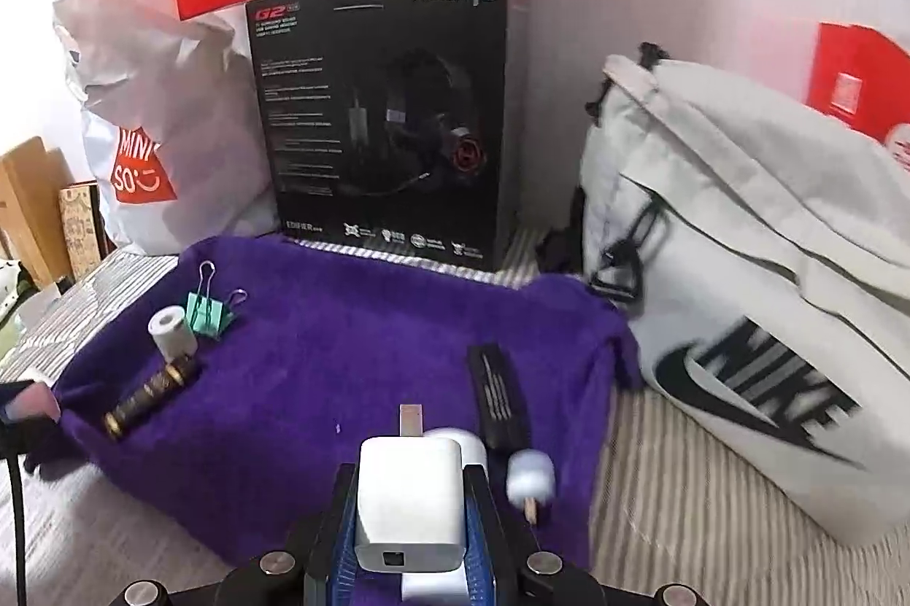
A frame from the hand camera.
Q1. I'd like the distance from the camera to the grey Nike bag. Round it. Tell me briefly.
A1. 17 centimetres.

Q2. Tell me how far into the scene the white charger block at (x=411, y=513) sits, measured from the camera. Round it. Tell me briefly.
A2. Depth: 10 centimetres.

